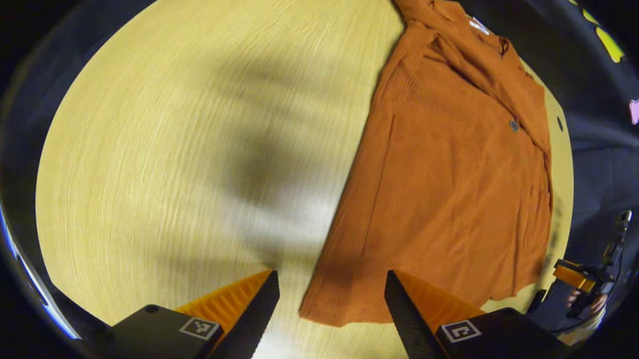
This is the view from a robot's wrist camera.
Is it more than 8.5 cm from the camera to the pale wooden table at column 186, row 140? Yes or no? Yes.
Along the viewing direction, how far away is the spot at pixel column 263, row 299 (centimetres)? 11.3 cm.
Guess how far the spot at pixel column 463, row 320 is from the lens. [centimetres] 5.9 cm.
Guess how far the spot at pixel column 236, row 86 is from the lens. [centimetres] 16.8 cm.
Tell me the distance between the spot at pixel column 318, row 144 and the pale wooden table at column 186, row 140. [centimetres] 10.9 cm.
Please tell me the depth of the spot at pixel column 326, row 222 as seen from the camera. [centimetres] 16.7 cm.
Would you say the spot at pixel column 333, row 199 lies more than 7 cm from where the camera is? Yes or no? Yes.
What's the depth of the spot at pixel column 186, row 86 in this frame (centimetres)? 15.9 cm.
